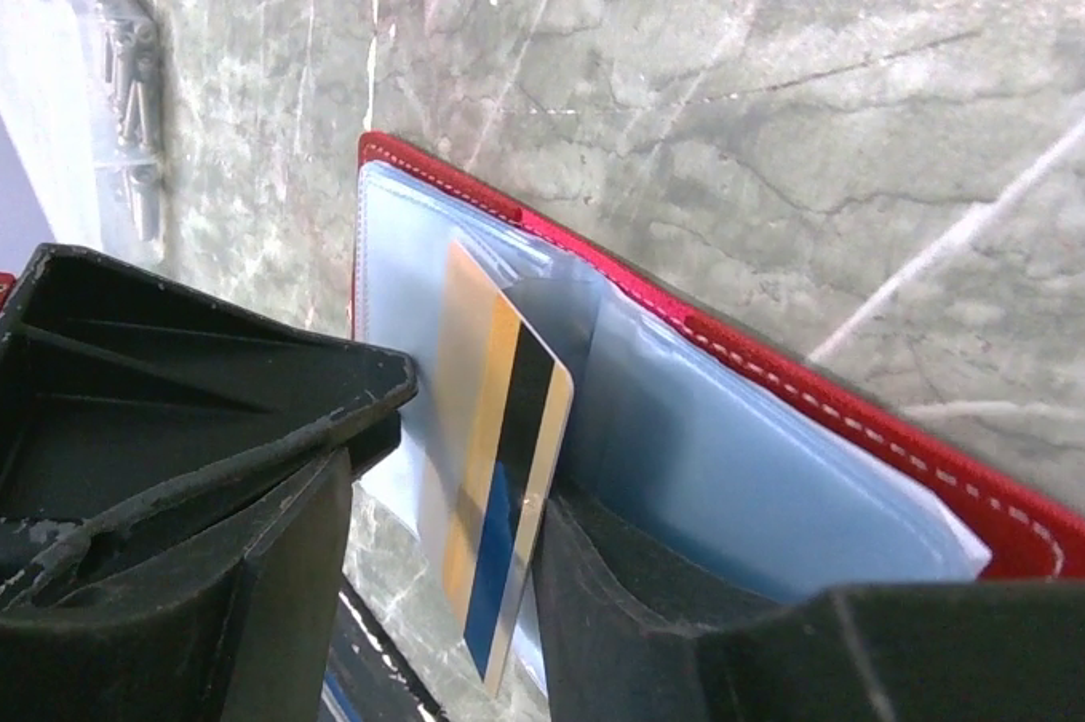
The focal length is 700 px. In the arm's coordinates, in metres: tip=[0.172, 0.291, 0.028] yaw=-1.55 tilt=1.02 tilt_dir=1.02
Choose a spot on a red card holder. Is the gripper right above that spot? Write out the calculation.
Red card holder: pixel (1045, 542)
Spot straight below the gripper: (458, 459)
Error right in the image: about 0.096 m
Error up in the image: about 0.026 m, after correcting for the viewing angle (in raw pixels, the point is below the landing spot)
Image right, in the arm's axes = (cos(yaw), sin(yaw)) = (cos(-1.55), sin(-1.55)) = (0.021, -1.000)
Image up, in the arm's axes = (-sin(yaw), cos(yaw)) = (1.000, 0.021)
Move = error right * image right + error up * image up = 0.096 * (0.021, -1.000) + 0.026 * (1.000, 0.021) = (0.028, -0.095) m
Goal = tip + move = (0.172, 0.291) + (0.028, -0.095) = (0.200, 0.196) m
Length of the move = sqrt(0.028^2 + (-0.095)^2) = 0.099 m
Lined up (within 0.02 m)? 0.099 >= 0.02, so no
